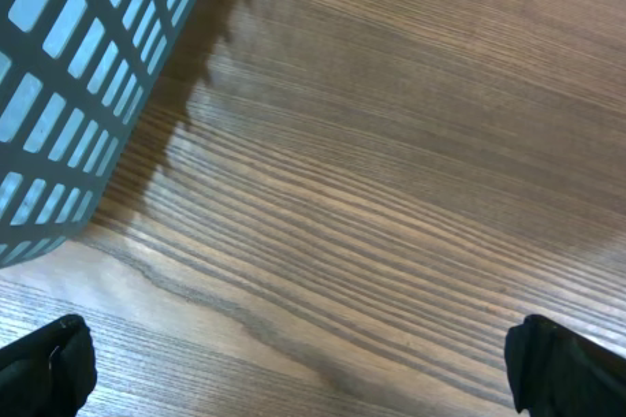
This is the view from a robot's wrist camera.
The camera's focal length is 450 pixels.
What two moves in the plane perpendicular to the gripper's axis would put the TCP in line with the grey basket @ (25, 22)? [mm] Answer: Shift 95 mm left and 55 mm up.
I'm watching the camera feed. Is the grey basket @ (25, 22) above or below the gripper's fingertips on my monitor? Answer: In the shot, the grey basket @ (25, 22) is above the gripper's fingertips.
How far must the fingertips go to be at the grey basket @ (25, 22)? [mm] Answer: I'd put it at 140 mm.
